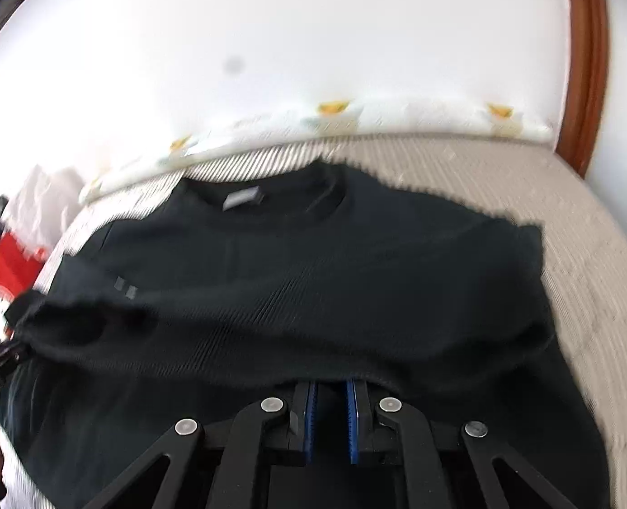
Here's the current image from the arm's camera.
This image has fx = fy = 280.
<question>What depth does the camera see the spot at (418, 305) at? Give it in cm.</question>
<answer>I'd estimate 13.1 cm.</answer>
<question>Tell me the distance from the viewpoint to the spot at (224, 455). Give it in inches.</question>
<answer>The camera is 2.1 in from the spot at (224, 455).</answer>
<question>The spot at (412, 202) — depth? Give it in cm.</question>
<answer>I'd estimate 22.2 cm.</answer>
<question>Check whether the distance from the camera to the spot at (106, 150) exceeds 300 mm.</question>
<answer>yep</answer>
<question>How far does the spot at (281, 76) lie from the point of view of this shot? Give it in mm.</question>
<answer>The depth is 337 mm.</answer>
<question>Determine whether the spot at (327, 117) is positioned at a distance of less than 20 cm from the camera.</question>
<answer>nope</answer>
